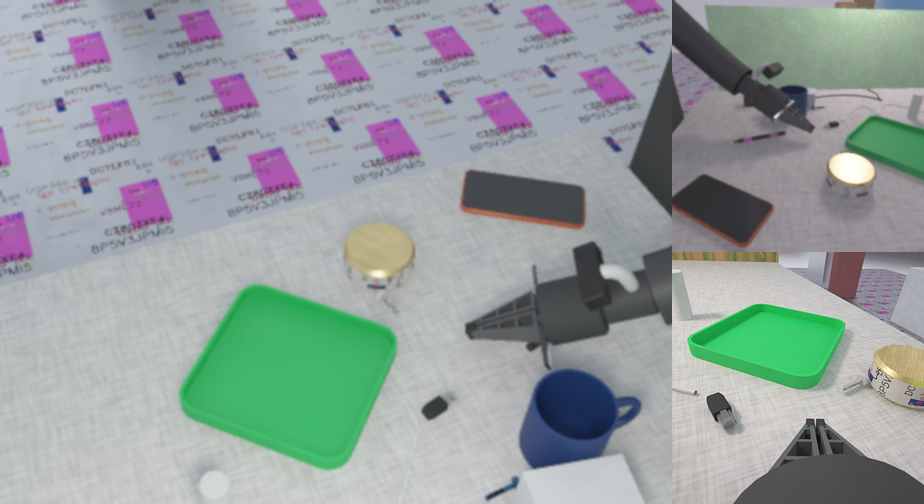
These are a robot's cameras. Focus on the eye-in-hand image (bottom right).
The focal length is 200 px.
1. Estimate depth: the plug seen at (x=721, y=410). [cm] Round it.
17
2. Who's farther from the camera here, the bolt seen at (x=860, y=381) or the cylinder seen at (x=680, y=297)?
cylinder
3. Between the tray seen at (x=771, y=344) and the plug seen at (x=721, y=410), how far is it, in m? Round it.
0.15
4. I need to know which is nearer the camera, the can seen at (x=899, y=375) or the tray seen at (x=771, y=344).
can
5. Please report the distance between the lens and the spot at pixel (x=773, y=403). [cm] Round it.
20
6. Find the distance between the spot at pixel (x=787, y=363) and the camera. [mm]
257
